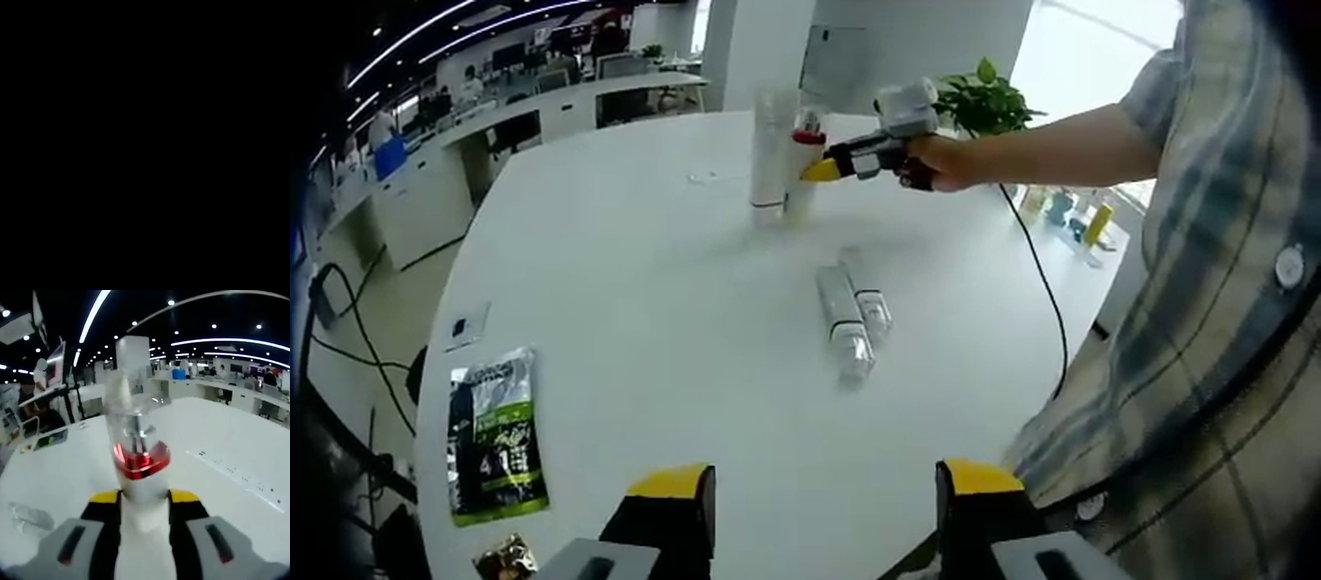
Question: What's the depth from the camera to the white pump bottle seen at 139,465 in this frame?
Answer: 7.7 cm

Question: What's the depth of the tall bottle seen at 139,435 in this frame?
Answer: 7.4 cm

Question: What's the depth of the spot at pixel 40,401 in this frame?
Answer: 43.7 cm

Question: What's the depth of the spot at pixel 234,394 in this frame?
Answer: 155.4 cm

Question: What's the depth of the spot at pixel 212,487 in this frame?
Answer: 18.8 cm

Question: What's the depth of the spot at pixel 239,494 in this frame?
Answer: 16.1 cm

